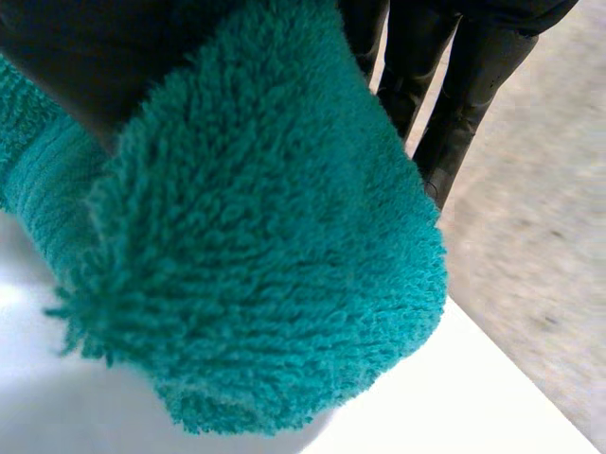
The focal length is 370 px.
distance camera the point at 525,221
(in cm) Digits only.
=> 53
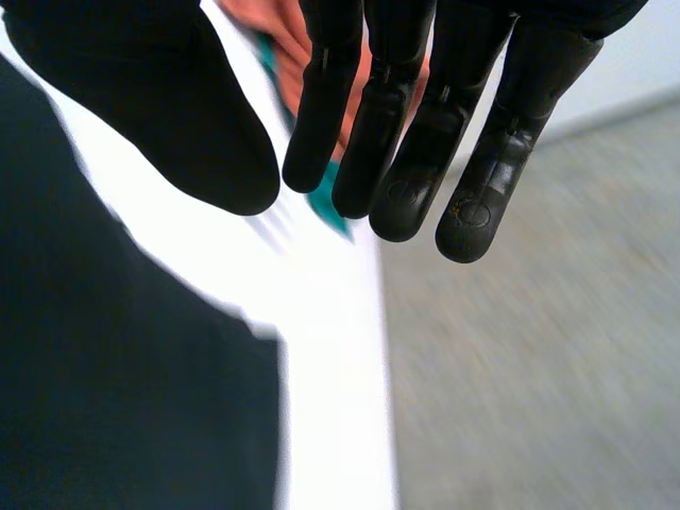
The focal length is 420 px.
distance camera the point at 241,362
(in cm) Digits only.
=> 31
